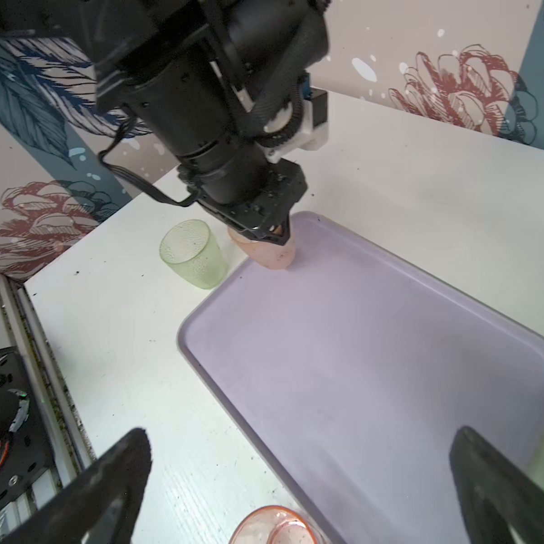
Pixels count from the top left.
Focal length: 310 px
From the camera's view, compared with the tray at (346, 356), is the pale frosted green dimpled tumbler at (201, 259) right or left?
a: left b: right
a
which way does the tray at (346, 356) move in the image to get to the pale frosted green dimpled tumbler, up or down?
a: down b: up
b
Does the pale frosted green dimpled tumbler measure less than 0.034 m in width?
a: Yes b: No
b
